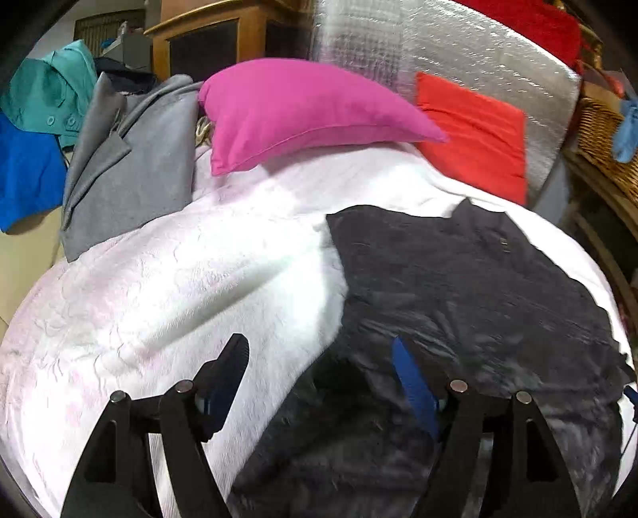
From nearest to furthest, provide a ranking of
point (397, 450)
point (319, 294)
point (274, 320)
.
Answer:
point (397, 450), point (274, 320), point (319, 294)

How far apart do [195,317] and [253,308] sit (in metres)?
0.06

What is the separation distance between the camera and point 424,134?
339mm

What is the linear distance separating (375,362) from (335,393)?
0.04 meters

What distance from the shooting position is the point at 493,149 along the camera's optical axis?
50.1cm

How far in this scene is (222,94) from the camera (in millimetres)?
269

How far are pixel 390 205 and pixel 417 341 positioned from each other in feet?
0.91

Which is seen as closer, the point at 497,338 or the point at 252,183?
the point at 497,338

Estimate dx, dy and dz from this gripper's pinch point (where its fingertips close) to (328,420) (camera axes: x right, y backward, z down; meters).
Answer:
(0.006, -0.009, 0.062)

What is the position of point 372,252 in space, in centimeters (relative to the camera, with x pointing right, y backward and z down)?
(4.7, -21.2, -1.8)

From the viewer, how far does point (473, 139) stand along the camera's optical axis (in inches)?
20.04

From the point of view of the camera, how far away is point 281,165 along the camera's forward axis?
0.38m

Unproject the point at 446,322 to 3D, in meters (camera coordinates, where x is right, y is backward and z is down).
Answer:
(0.097, -0.166, 0.038)

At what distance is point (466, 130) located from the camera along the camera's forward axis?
0.51 metres

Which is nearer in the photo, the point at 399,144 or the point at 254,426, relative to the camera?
the point at 254,426

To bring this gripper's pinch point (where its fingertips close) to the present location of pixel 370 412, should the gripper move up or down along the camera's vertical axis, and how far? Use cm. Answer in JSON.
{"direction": "down", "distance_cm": 6.4}

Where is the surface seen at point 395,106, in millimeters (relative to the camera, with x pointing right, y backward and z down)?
(121, -308, -264)

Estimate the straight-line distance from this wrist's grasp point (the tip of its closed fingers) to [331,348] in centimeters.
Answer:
3.4

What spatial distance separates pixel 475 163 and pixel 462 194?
0.635 ft

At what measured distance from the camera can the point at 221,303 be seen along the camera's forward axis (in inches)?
8.59

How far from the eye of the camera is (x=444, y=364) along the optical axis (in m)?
0.15

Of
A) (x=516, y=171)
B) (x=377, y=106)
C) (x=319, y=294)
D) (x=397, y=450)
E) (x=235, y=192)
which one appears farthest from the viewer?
(x=516, y=171)

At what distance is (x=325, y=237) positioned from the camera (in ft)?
0.97

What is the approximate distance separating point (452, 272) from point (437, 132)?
0.30 m

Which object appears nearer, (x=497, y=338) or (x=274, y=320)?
(x=497, y=338)

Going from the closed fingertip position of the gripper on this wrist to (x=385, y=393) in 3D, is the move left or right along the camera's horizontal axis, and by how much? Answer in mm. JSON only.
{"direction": "right", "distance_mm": 43}

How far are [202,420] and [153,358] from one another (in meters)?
0.15
